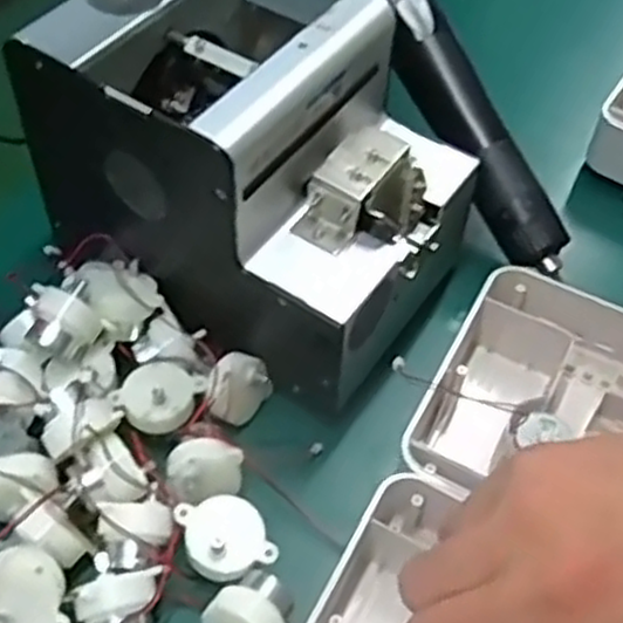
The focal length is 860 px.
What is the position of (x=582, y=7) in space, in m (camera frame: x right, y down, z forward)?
(0.317, -0.355, 0.999)

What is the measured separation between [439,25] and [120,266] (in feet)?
0.712

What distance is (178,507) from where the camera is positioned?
361mm

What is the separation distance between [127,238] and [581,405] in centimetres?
23.8

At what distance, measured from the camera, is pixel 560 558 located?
0.803ft

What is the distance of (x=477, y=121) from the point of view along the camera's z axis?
456mm

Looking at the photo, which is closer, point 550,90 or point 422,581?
point 422,581

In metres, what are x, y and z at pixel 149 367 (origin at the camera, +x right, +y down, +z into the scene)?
(-0.076, 0.026, 0.402)

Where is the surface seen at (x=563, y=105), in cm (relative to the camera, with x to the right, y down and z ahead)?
(31.3, -25.5, 106.8)

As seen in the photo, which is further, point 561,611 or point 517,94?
point 517,94

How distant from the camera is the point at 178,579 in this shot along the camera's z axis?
36.3 cm

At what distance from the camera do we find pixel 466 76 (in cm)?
46.6

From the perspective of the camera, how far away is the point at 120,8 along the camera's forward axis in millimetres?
369

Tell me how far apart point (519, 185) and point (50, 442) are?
261 millimetres

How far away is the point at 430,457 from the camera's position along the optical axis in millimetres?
363

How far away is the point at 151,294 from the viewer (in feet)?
1.330

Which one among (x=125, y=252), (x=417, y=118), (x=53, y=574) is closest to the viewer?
(x=53, y=574)

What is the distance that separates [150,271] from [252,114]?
0.376 feet

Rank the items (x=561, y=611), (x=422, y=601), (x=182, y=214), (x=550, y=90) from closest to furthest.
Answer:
(x=561, y=611) → (x=422, y=601) → (x=182, y=214) → (x=550, y=90)

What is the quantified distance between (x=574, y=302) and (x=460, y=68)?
142 mm

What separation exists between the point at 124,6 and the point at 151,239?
105 millimetres

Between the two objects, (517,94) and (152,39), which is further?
(517,94)

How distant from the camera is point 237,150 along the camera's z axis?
326 millimetres
